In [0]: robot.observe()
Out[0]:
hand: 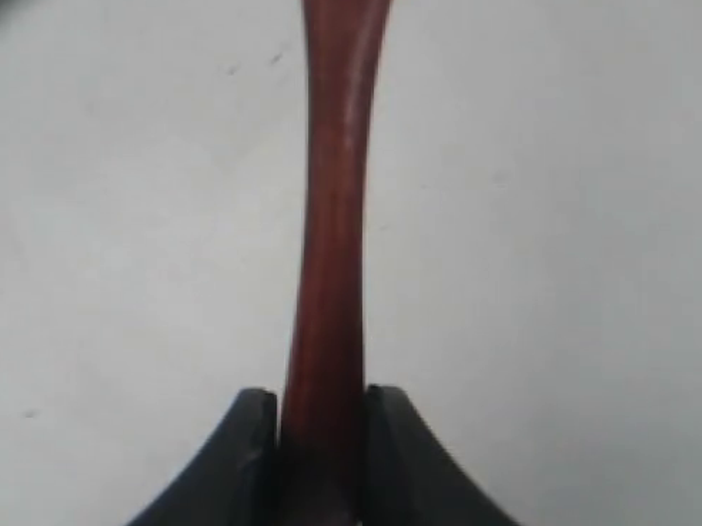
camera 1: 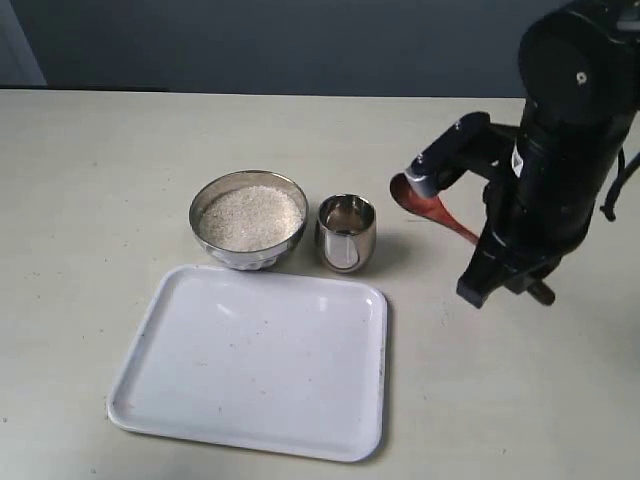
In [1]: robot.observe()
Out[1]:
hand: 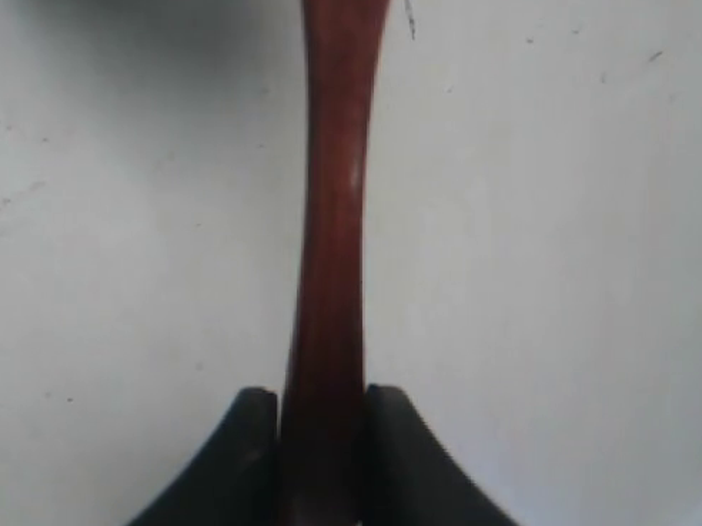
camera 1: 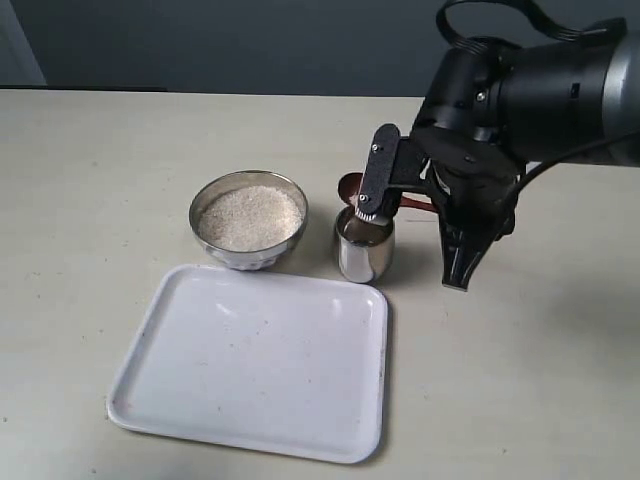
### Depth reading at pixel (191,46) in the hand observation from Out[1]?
Approximately 19.9 cm.

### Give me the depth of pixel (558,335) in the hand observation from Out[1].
Pixel (558,335) in the hand observation from Out[1] sits about 37.3 cm away.

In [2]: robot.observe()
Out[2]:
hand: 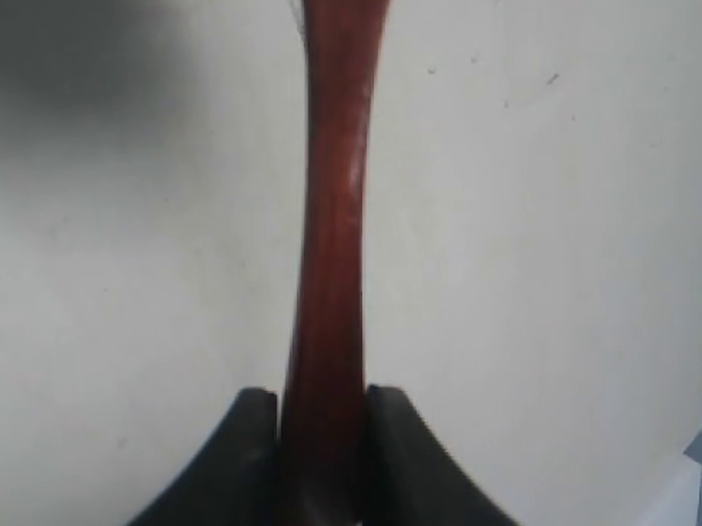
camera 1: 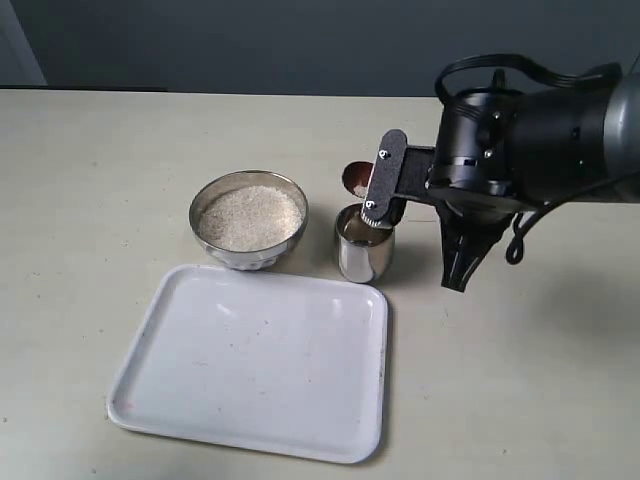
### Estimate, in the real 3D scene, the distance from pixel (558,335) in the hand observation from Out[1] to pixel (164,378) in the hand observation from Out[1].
Around 21.4 cm, point to point.

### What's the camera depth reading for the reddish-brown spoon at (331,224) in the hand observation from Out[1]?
About 9.9 cm from the camera.

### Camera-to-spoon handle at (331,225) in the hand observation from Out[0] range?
The depth is 10.0 cm.

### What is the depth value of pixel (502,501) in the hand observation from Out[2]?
It's 43.0 cm away.

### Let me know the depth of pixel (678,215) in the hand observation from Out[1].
Roughly 38.2 cm from the viewpoint.

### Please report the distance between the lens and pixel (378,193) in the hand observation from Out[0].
24.9 cm.

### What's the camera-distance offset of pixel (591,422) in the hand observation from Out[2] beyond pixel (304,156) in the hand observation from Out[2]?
Roughly 23.6 cm.

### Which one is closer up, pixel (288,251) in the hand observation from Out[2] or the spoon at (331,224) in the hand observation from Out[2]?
the spoon at (331,224) in the hand observation from Out[2]

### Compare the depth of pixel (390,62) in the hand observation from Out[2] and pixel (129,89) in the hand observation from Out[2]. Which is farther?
The more distant is pixel (390,62) in the hand observation from Out[2].

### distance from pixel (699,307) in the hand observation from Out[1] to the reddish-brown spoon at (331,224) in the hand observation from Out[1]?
41.0 cm or so.

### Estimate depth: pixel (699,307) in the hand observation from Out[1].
I'd say 44.5 cm.

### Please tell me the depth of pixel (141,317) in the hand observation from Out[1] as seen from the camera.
Looks like 23.1 cm.

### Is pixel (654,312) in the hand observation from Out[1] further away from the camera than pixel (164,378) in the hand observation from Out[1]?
Yes.

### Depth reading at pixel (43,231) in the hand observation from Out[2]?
I'd estimate 18.9 cm.

